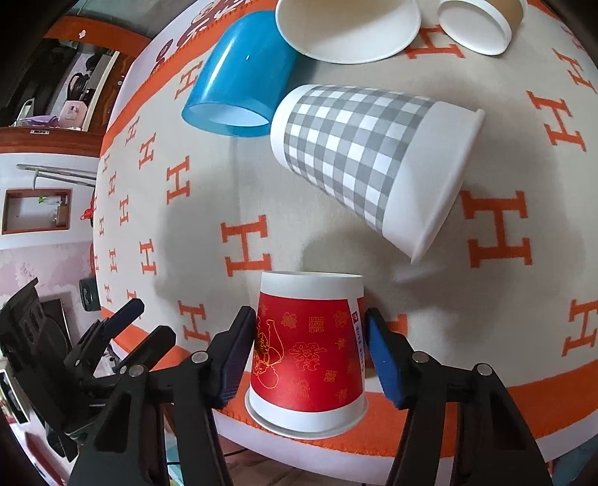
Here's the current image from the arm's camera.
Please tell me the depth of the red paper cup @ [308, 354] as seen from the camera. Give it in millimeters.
93 millimeters.

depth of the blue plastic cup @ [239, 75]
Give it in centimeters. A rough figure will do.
11 centimeters.

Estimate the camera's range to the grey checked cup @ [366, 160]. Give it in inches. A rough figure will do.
3 inches.

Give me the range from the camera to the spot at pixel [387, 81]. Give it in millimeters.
120 millimeters.

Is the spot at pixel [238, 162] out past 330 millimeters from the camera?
No.

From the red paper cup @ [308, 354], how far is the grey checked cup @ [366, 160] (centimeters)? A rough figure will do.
8 centimeters.

